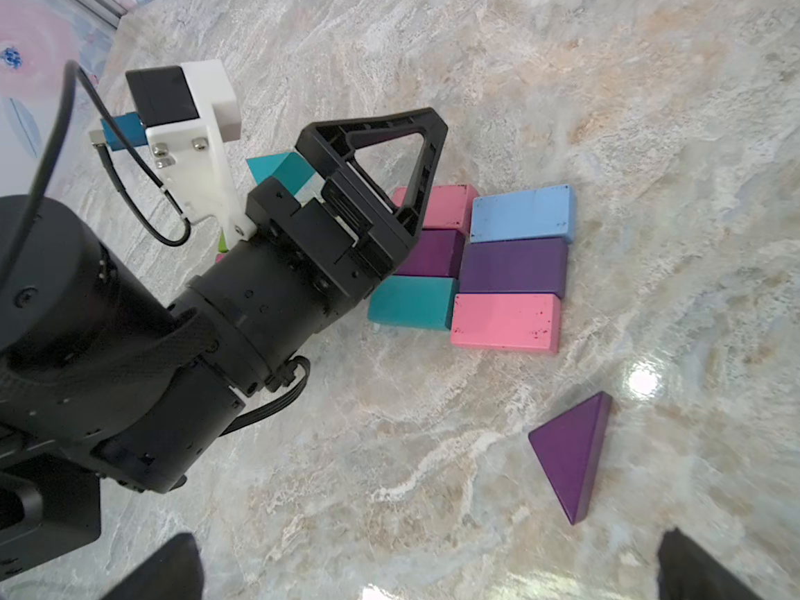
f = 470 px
Question: The pink block @ x=496, y=321, relative to the gripper: left side or right side?
Answer: Right.

Question: Measure the gap from the fingertips to the purple rectangular block @ x=435, y=254.
Answer: ~21.8 cm.

Question: how far do the fingers have to go forward to get to the pink block @ x=496, y=321
Answer: ~17.0 cm.

